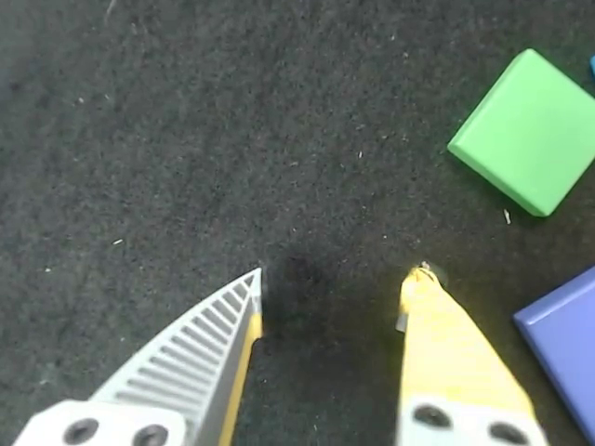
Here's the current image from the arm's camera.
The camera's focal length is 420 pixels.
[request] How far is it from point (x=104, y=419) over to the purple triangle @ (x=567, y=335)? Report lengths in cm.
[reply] Approx. 12.6 cm
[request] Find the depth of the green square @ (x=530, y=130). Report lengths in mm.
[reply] Approx. 120 mm
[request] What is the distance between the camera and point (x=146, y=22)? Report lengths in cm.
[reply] Approx. 12.9 cm
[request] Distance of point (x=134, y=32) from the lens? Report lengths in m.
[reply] Approx. 0.130 m
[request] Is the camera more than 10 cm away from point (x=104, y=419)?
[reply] No
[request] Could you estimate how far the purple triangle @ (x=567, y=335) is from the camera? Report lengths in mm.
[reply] Approx. 126 mm
